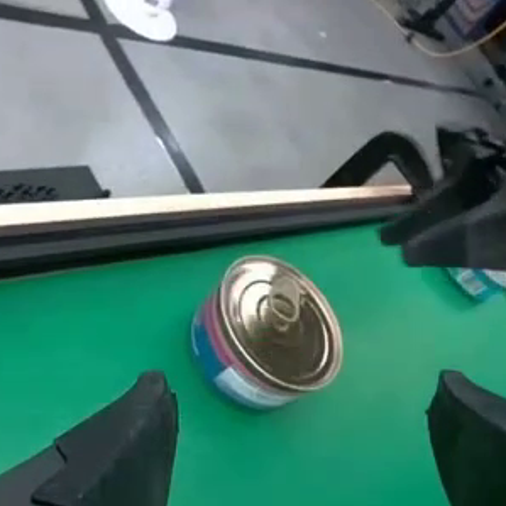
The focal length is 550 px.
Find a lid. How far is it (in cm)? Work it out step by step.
Location: (281, 324)
Endpoints: (227, 272), (332, 377)
Span in the image = √((332 − 227)² + (377 − 272)²) = 148 px
True span ≈ 8.5 cm
Depth = focal length × true span ÷ span in the image = 550 × 8.5 ÷ 148 = 31.6 cm
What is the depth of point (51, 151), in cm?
145.3
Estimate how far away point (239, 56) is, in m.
2.348
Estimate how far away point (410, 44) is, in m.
3.958
